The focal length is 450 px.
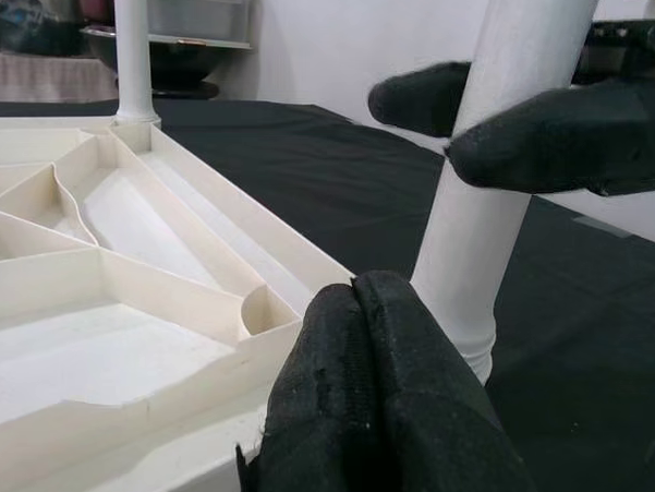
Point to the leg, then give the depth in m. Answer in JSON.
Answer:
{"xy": [489, 202], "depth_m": 0.162}

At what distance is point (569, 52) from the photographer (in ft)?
0.460

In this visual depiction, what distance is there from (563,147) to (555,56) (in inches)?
1.74

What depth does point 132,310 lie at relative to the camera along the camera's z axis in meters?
0.233

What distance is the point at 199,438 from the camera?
0.507 feet

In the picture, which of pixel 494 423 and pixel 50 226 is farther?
pixel 50 226

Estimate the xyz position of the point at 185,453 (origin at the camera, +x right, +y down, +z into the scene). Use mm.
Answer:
(-47, 69, 147)

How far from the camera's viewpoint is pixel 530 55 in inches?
5.50

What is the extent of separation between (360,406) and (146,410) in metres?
0.120

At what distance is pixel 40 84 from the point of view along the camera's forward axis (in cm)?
113.1

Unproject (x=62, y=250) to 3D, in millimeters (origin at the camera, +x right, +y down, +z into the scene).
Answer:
(-143, 2, 241)

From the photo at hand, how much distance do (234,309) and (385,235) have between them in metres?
0.241

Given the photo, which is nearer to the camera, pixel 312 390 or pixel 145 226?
pixel 312 390

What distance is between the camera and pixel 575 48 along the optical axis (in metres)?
0.141

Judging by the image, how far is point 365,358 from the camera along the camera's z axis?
0.069 meters

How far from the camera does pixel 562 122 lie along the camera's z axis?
0.368ft

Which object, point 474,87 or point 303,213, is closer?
point 474,87

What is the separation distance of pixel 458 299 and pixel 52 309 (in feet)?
0.657
